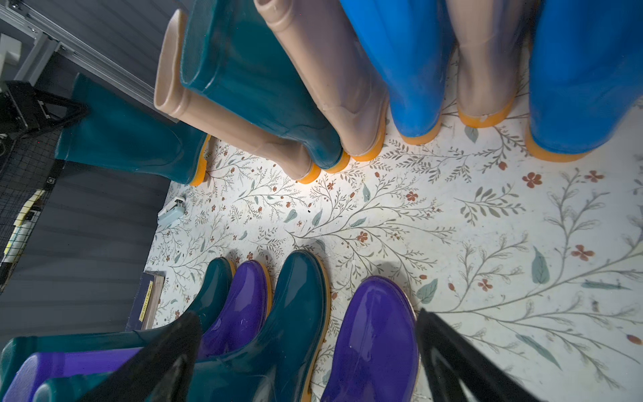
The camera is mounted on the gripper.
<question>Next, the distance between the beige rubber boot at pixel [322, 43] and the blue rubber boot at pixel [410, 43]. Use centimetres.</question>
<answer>The straight-line distance between the beige rubber boot at pixel [322, 43] and the blue rubber boot at pixel [410, 43] is 7.6 centimetres.</answer>
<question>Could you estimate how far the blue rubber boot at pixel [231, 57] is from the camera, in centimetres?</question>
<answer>The camera sees the blue rubber boot at pixel [231, 57] at a depth of 20.1 centimetres.</answer>
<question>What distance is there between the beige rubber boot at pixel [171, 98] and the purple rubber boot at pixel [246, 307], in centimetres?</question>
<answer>From the beige rubber boot at pixel [171, 98] to the purple rubber boot at pixel [246, 307] it is 30.4 centimetres.</answer>
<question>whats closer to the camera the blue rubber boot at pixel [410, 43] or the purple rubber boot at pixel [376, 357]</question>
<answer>In the comparison between the blue rubber boot at pixel [410, 43] and the purple rubber boot at pixel [376, 357], the closer to the camera is the blue rubber boot.</answer>
